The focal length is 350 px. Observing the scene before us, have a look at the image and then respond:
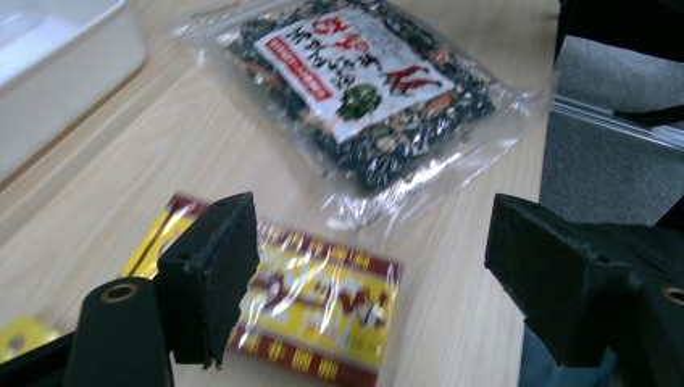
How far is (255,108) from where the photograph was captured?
0.244 meters

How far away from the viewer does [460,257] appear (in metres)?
0.193

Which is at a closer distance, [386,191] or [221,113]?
[386,191]

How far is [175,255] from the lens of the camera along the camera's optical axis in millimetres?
67

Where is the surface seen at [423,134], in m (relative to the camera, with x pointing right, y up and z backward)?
(0.051, 0.037, -0.221)

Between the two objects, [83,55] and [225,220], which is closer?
[225,220]

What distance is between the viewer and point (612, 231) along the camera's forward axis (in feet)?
1.089

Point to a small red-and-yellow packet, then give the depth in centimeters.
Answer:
(323, 310), 14.8 centimeters

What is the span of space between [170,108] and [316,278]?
0.167 m

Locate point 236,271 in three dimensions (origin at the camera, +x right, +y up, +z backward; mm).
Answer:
(-24, -18, -81)

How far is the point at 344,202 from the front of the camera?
20.7cm

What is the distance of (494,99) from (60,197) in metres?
0.292

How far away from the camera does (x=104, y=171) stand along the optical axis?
21.0 centimetres

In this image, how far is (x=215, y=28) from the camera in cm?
28.9

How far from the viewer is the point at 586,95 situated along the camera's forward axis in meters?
1.233

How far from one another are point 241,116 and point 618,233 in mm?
354

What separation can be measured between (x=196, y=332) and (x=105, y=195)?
174 millimetres

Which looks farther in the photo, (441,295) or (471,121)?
(471,121)
